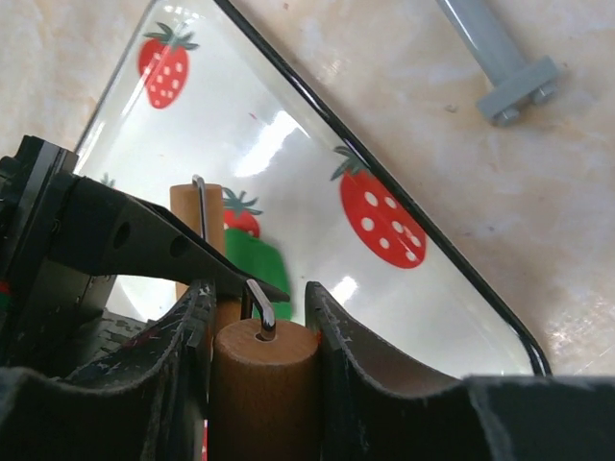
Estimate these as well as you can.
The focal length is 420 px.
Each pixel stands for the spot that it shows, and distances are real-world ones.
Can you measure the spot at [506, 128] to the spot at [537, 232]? Roughly 5.4 cm.
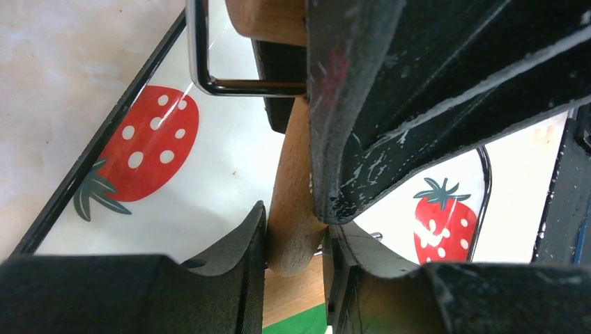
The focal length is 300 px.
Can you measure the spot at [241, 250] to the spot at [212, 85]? Roughly 4.5 cm.
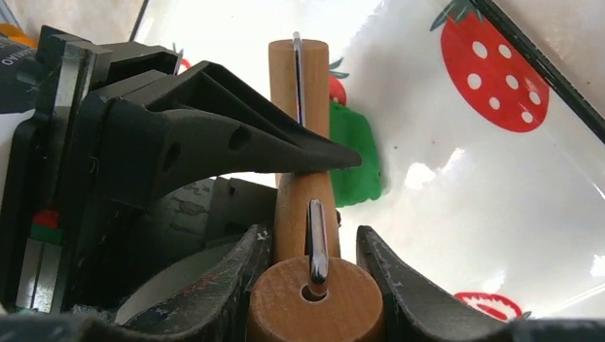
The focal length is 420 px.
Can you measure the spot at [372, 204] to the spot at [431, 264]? Roughly 5.1 cm.
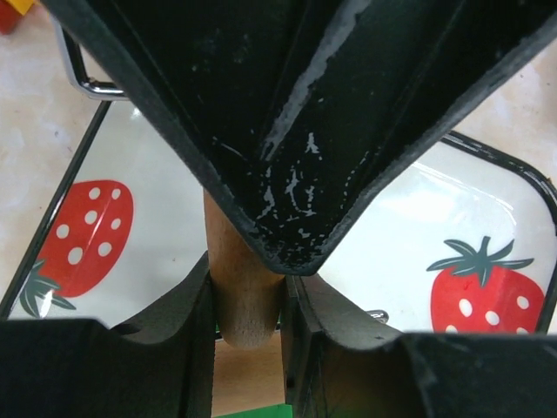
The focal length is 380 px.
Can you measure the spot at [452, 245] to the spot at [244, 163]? Roughly 19.6 cm.
